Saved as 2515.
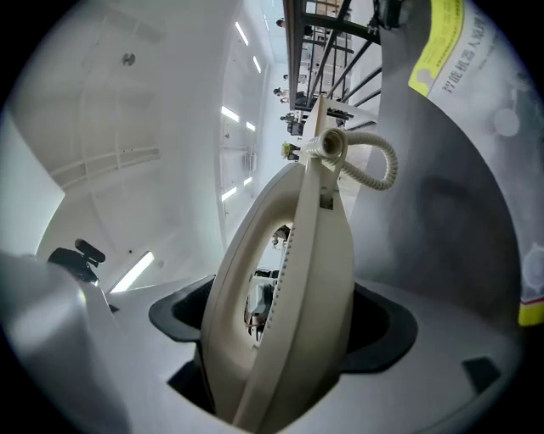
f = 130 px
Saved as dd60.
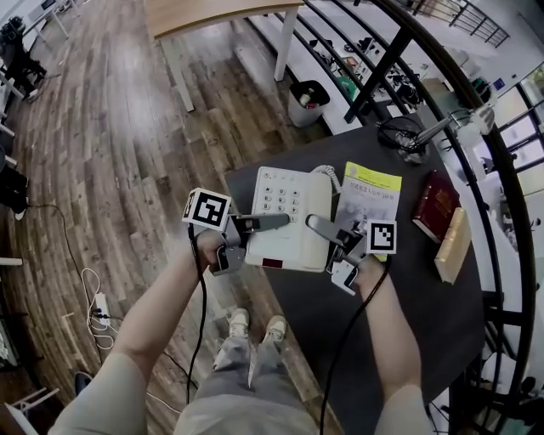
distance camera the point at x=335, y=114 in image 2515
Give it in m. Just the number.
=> 1.44
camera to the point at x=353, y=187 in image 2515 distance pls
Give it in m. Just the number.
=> 1.58
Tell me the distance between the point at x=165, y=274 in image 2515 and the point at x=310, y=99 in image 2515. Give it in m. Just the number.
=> 4.02
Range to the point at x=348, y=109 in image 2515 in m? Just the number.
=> 0.74
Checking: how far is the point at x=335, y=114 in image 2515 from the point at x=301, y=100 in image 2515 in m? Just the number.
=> 0.52
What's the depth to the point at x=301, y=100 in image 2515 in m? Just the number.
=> 1.36
